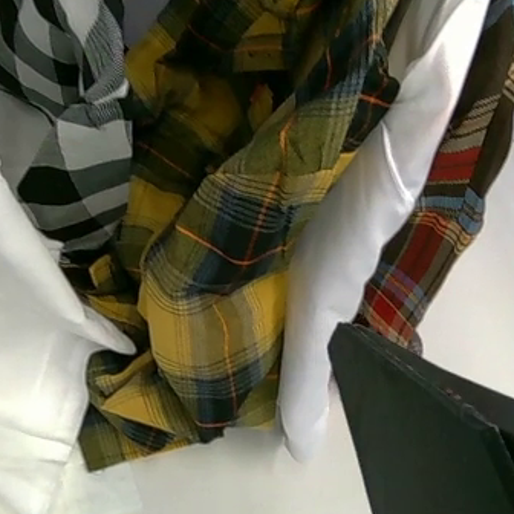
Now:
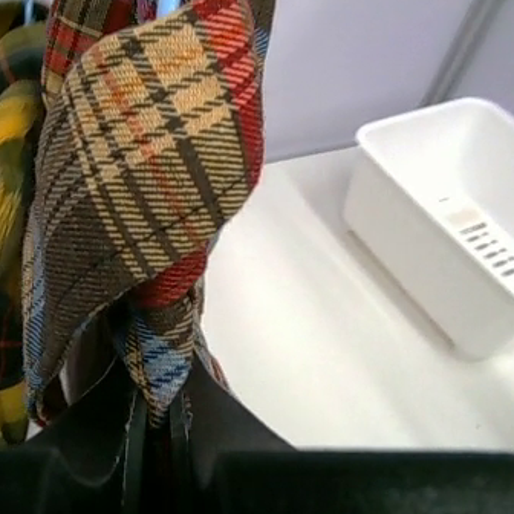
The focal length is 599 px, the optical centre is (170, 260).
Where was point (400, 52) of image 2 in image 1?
out of view
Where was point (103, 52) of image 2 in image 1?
moved
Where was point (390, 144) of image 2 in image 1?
out of view
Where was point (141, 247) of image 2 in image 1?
moved
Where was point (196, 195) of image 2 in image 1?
moved
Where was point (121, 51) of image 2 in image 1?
moved
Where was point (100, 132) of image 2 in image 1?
moved
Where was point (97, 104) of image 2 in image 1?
moved
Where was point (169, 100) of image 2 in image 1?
moved
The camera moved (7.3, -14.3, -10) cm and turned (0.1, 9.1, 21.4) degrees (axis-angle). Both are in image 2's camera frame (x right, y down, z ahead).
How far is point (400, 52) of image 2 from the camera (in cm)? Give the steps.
In image 1: out of view, so can't triangulate
Depth by eye: about 98.4 cm
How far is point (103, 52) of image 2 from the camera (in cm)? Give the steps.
In image 1: it moved, so can't triangulate
Depth by eye: about 8.1 cm
